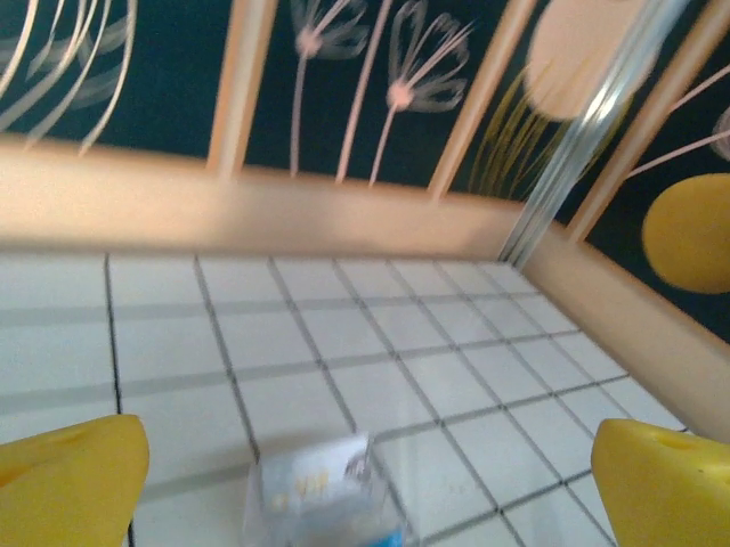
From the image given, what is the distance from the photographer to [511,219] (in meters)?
0.880

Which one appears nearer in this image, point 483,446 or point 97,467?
point 97,467

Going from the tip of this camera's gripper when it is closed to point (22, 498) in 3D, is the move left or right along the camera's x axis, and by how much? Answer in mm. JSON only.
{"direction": "left", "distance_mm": 49}

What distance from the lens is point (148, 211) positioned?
21.47 inches

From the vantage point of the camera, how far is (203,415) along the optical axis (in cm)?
39.5

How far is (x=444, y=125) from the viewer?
2.205ft

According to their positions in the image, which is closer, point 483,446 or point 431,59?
point 483,446

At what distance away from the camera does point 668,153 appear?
2.308 feet

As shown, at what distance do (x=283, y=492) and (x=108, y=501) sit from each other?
9.69 inches

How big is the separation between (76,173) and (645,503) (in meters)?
0.564

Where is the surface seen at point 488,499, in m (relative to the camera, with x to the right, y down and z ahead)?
(0.118, 0.210, 0.420)

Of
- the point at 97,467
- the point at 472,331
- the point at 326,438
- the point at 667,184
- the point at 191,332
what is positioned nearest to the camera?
the point at 97,467

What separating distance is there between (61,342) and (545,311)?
698 millimetres

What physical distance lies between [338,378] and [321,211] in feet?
0.897

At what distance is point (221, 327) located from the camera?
48.9 cm

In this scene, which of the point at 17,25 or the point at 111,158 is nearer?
the point at 17,25

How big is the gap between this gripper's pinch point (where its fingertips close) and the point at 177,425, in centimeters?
33.8

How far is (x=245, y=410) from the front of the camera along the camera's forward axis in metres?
0.413

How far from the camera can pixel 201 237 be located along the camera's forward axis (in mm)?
597

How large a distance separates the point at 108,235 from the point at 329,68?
332 millimetres

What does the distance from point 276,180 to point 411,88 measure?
0.221m

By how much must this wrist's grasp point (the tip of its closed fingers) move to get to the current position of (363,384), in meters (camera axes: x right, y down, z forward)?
(-0.001, 0.084, 0.397)

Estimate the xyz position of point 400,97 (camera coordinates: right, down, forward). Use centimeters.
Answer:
(5.2, -24.3, 61.0)

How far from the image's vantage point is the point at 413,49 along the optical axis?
1.891 ft

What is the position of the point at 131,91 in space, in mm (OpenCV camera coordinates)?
(-241, -192, 466)

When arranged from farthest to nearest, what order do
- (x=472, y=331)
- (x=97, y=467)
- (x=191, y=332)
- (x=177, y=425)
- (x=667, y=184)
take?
(x=667, y=184)
(x=472, y=331)
(x=191, y=332)
(x=177, y=425)
(x=97, y=467)

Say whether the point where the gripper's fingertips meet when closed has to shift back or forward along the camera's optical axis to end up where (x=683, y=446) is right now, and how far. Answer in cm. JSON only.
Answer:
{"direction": "back", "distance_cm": 1.8}
